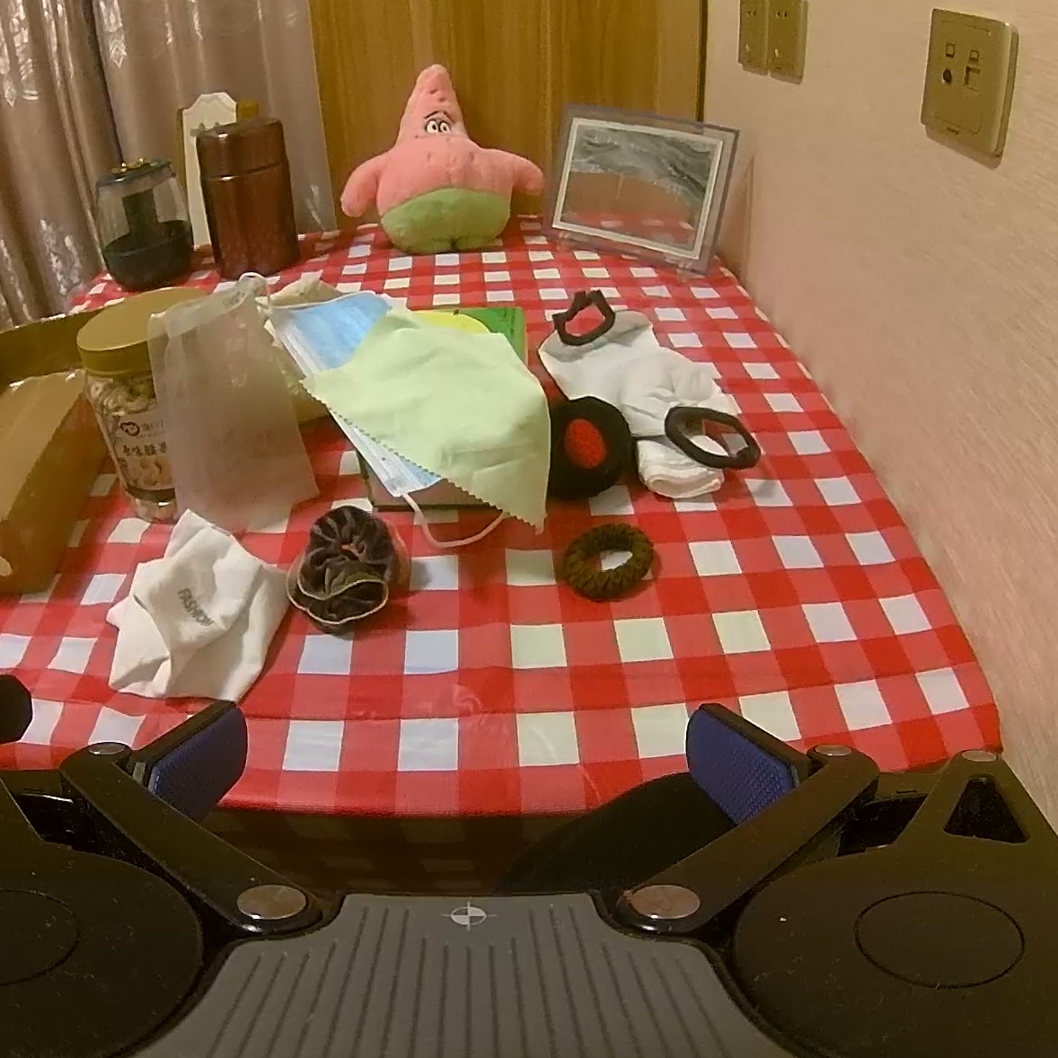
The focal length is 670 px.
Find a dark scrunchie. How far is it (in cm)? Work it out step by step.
Location: (344, 574)
Edge pixels: (299, 609), (390, 529)
Size in pixels = √((390 − 299)² + (609 − 529)²) = 121 px
Physical size ≈ 6.6 cm
Distance from the camera = focal length × physical size ÷ size in pixels = 670 × 6.6 ÷ 121 = 36.5 cm
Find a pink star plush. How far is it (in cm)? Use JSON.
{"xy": [436, 168], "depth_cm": 67.6}
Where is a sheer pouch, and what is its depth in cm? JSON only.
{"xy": [230, 416], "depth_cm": 38.8}
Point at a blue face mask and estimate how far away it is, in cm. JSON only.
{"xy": [335, 330], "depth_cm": 40.3}
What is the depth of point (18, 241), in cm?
161.8
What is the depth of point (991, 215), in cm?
25.5
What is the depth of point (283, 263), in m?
0.76
